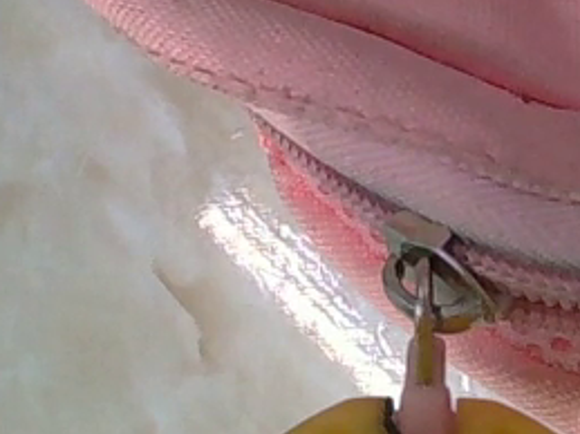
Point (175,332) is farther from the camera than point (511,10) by 10.6 cm.
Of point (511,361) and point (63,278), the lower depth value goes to point (511,361).
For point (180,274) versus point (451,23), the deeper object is point (180,274).
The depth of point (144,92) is 21.0 cm.
